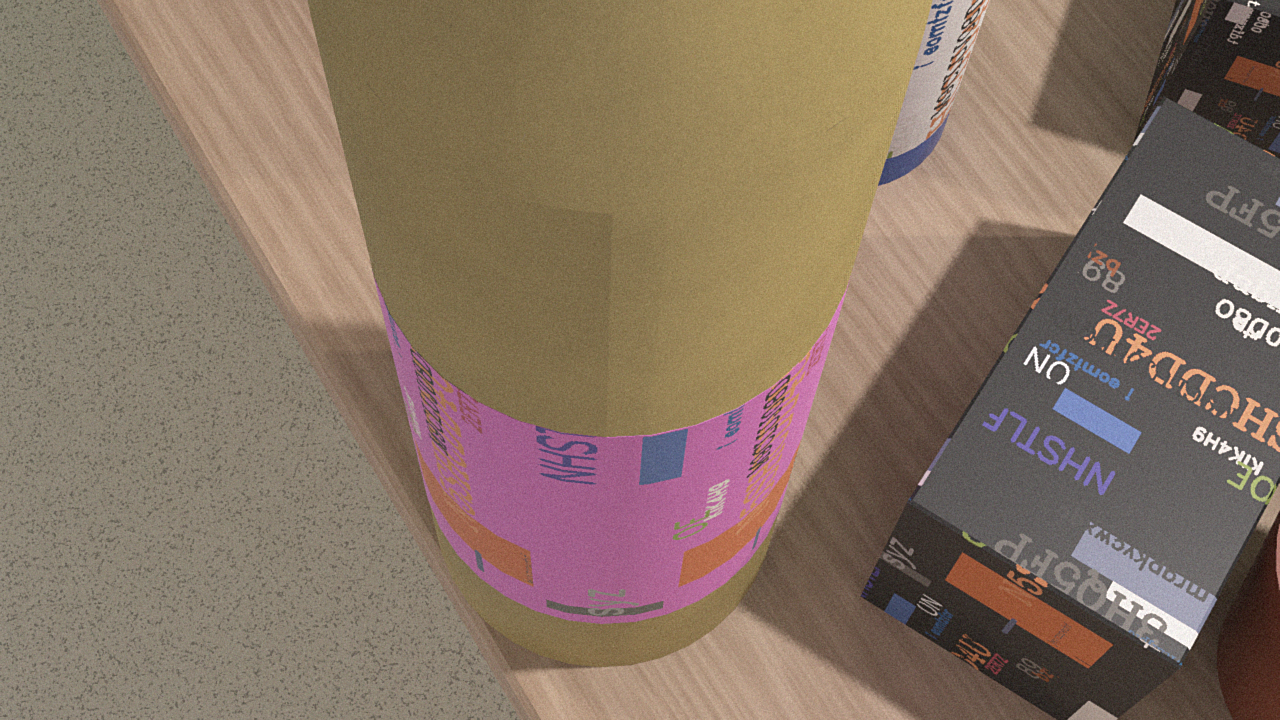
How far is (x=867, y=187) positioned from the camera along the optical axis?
0.852 ft

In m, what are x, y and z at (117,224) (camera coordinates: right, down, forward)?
(-0.393, -0.102, 1.318)

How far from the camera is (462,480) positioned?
0.344 meters

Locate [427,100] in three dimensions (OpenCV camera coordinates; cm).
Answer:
(-2.7, -3.3, 22.2)

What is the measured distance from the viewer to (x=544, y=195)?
22.4 centimetres

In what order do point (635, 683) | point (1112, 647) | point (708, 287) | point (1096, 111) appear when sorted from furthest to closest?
point (1096, 111) > point (635, 683) > point (1112, 647) > point (708, 287)

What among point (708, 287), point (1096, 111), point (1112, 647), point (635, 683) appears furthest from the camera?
point (1096, 111)

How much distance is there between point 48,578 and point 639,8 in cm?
109.4

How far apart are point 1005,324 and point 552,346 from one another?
0.796ft

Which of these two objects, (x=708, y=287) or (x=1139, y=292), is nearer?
(x=708, y=287)

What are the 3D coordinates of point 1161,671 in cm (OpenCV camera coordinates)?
(11.1, 6.6, 37.3)

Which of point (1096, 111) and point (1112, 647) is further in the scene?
point (1096, 111)

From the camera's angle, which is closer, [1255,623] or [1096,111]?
[1255,623]

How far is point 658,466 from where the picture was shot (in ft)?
1.018

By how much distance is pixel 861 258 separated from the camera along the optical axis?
486mm

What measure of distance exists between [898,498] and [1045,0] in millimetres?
167

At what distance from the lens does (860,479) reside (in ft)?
1.506

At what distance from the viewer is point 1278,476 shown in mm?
384

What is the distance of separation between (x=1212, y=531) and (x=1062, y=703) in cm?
6.7

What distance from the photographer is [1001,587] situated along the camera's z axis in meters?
0.387

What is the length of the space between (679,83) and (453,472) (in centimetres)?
14.9

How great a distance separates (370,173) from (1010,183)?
286 millimetres

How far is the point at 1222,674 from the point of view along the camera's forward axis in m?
0.435
